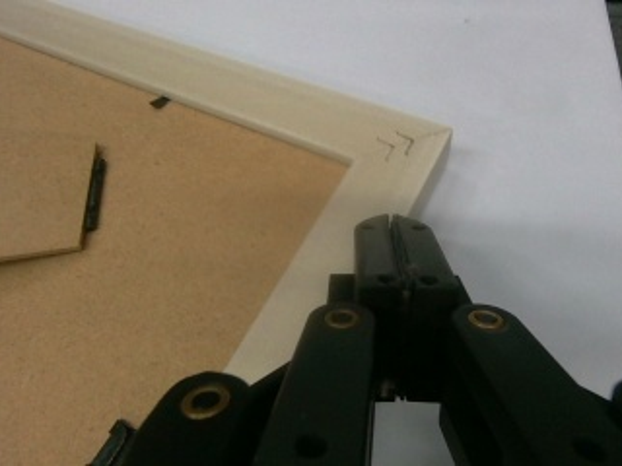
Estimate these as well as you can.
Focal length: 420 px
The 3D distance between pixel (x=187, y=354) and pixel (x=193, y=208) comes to 5.3 centimeters.
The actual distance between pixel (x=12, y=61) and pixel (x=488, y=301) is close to 22.4 centimeters.
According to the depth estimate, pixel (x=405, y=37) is 18.1 centimeters from the camera.
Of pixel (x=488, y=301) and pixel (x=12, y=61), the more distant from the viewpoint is pixel (x=12, y=61).
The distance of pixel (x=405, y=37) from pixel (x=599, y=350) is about 14.3 centimeters.
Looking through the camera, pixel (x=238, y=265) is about 12.5 centimeters away.
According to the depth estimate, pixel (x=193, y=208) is 14.4 centimeters from the camera.
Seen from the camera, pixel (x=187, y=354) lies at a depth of 10.8 centimeters.
